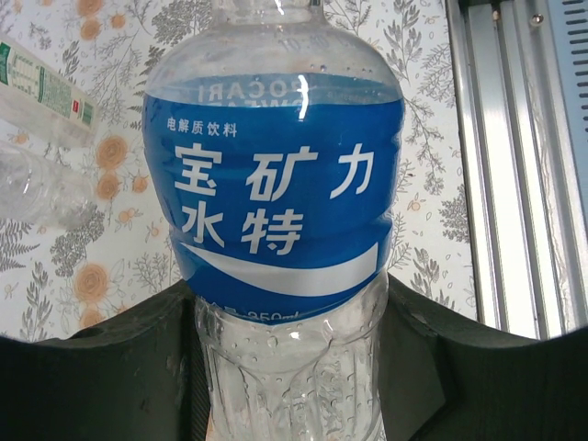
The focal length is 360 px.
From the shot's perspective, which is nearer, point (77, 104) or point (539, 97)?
point (539, 97)

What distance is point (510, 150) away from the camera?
328 millimetres

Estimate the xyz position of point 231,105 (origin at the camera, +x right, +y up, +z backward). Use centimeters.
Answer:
(-1.0, 2.0, -6.1)

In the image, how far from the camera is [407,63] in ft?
1.189

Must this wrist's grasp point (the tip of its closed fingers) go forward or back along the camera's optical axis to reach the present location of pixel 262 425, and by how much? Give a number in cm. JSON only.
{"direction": "back", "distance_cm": 5.7}

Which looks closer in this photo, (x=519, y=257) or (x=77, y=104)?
(x=519, y=257)

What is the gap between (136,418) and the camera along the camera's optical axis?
7.0 centimetres

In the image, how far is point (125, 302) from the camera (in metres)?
0.368

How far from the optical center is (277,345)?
0.081 metres

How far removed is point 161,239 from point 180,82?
329 millimetres

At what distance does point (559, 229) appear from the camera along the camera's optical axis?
308mm

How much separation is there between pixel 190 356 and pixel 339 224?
59 millimetres

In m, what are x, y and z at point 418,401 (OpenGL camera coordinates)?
(0.027, -0.037, -0.074)

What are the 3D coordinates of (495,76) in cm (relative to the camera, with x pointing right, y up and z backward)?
(19.8, 14.0, -34.4)

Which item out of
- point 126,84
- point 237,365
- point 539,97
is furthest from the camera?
point 126,84

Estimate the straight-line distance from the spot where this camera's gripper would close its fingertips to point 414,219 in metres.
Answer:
0.216

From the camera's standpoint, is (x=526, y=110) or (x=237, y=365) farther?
(x=526, y=110)

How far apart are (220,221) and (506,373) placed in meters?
0.050

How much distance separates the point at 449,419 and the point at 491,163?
1.050 ft

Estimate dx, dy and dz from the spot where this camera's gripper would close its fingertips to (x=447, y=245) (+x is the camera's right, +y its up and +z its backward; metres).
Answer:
(0.140, -0.003, -0.172)

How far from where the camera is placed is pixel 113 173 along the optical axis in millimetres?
402

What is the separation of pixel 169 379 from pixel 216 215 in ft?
0.142

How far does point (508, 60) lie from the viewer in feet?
1.131

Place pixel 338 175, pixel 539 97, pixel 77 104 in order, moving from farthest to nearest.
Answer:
pixel 77 104 > pixel 539 97 > pixel 338 175

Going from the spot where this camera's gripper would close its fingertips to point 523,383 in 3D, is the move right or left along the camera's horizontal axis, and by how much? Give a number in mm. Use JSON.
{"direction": "right", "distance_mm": 28}

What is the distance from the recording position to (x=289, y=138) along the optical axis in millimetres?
62

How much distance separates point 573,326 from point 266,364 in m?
0.320
